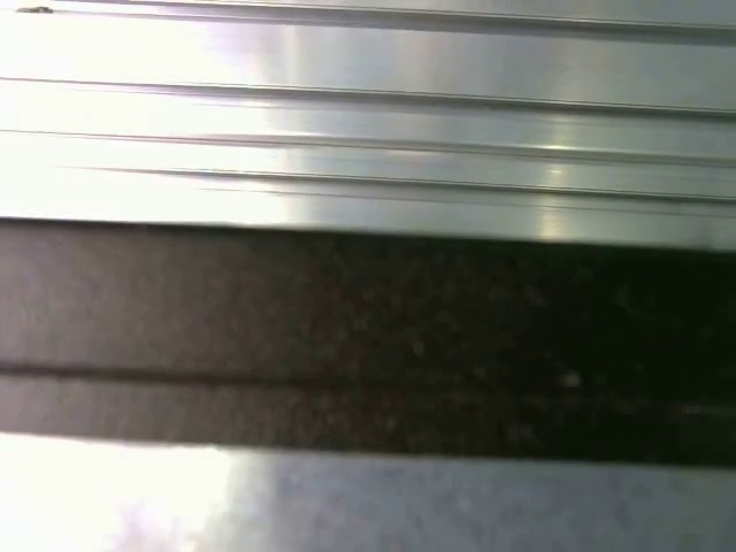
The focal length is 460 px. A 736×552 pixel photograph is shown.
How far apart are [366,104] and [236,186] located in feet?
0.230

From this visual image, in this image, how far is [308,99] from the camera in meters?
0.208

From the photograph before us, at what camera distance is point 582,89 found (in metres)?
0.205

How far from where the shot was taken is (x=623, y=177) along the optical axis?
0.654 ft

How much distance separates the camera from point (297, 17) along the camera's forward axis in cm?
21.0

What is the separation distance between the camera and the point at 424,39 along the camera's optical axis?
20.9 cm

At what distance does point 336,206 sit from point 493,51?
103 mm

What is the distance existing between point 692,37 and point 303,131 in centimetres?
18.3

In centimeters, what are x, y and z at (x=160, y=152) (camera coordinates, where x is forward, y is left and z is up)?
(20.1, 9.3, 5.8)

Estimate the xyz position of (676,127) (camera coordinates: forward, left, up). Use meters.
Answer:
(0.201, -0.138, 0.069)

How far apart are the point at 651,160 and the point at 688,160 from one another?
0.64 inches

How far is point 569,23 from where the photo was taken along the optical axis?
208 mm

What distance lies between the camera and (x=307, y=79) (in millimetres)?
208

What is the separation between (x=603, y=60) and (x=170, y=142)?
0.656 ft

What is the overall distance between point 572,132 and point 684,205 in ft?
0.191

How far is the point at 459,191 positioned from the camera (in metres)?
0.200

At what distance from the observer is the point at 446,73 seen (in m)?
0.207

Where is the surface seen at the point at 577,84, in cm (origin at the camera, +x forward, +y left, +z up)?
(20.6, -9.6, 9.0)
